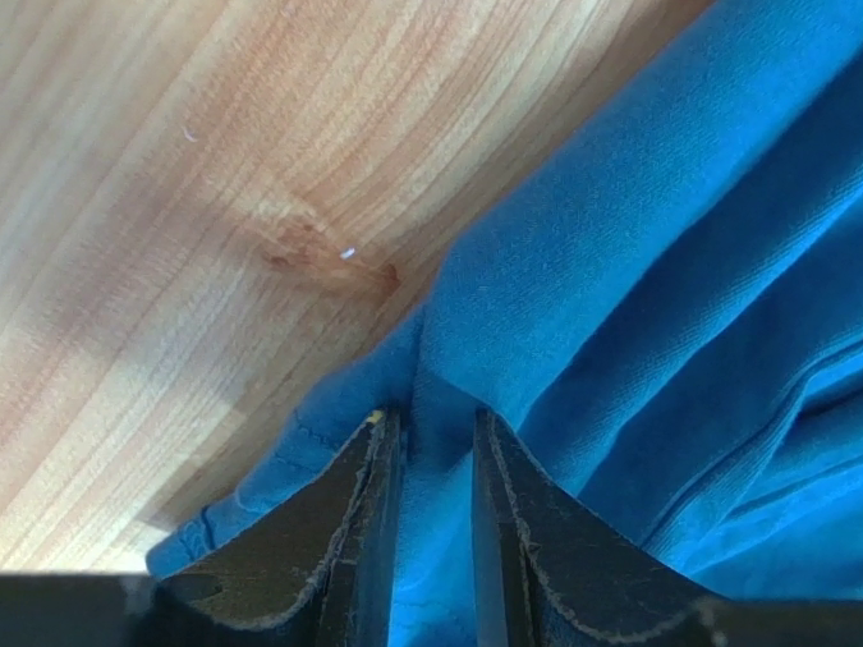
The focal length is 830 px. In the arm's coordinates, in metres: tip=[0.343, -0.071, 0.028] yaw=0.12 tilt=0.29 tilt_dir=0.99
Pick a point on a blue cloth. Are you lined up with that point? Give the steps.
Blue cloth: at (802, 211)
Going straight down, the gripper lands at: (437, 438)
Gap right in the picture ≈ 0.060 m
Gap up in the picture ≈ 0.039 m
Picture right, in the arm's axes = (cos(yaw), sin(yaw)) = (cos(0.12), sin(0.12)) = (0.993, 0.120)
Picture up, in the arm's axes = (-sin(yaw), cos(yaw)) = (-0.120, 0.993)
Move = gap right × picture right + gap up × picture up = 0.060 × (0.993, 0.120) + 0.039 × (-0.120, 0.993) = (0.055, 0.046) m
New position = tip + move = (0.343, -0.071) + (0.055, 0.046) = (0.398, -0.025) m
Length of the move = √(0.055² + 0.046²) = 0.072 m
Lined up (within 0.02 m)? 0.072 ≥ 0.02, so no
